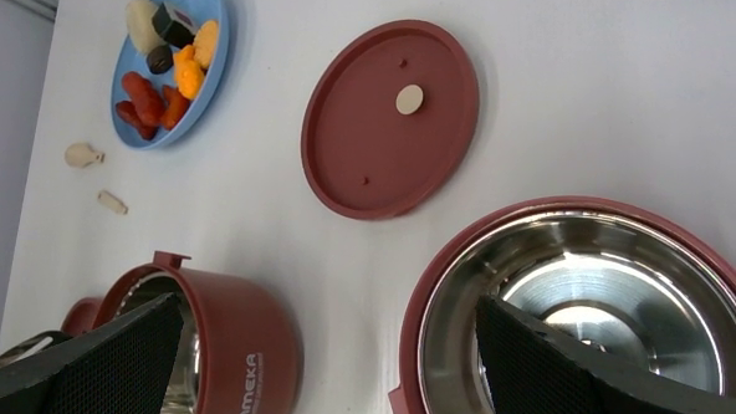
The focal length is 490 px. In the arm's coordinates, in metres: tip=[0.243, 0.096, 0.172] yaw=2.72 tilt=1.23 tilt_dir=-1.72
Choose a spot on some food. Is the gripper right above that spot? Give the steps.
Food: pixel (207, 37)
Where the gripper would land: (507, 331)
Error right in the picture ≈ -0.265 m
Error up in the picture ≈ 0.297 m
Picture right, in the arm's axes = (cos(yaw), sin(yaw)) = (cos(2.72), sin(2.72)) = (-0.912, 0.409)
Picture up, in the arm's axes = (-sin(yaw), cos(yaw)) = (-0.409, -0.912)
Move = error right * picture right + error up * picture up = -0.265 * (-0.912, 0.409) + 0.297 * (-0.409, -0.912) = (0.120, -0.379) m
Goal = tip + move = (0.243, 0.096) + (0.120, -0.379) = (0.363, -0.283) m
Length of the move = sqrt(0.120^2 + (-0.379)^2) = 0.398 m
Lined up (within 0.02 m)? 0.398 >= 0.02, so no
